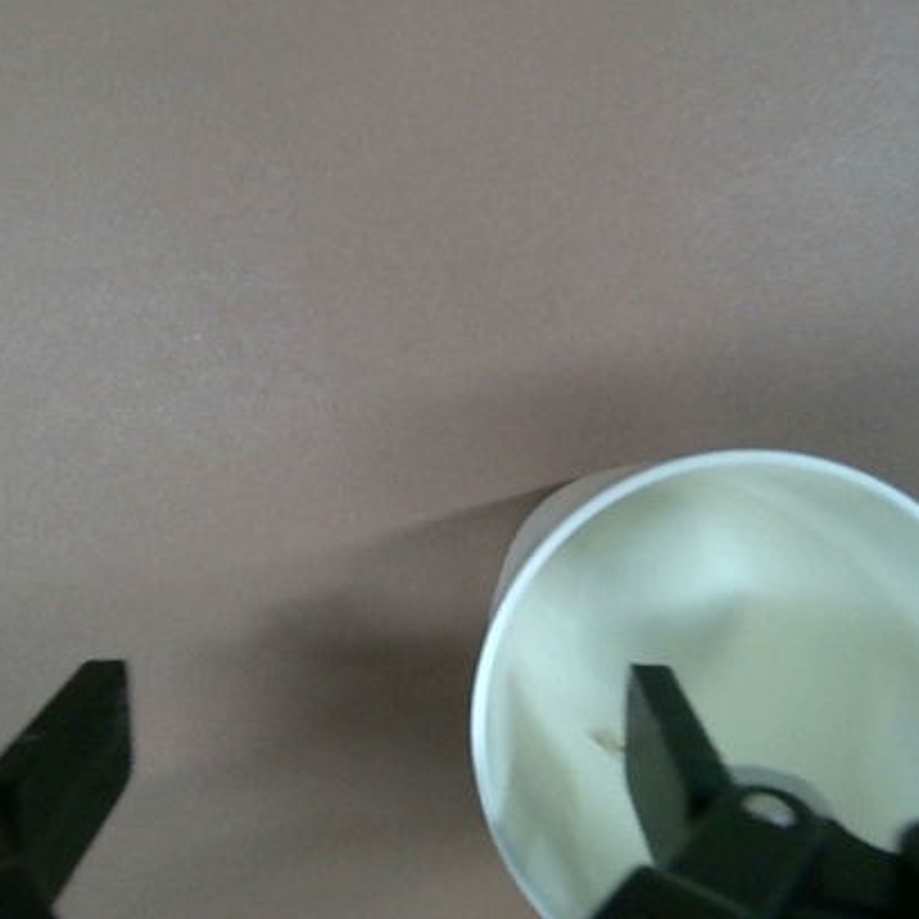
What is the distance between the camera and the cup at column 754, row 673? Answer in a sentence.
The camera is 7.5 in from the cup at column 754, row 673.
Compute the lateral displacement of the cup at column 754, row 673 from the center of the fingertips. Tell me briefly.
About 3.2 in right, I think.
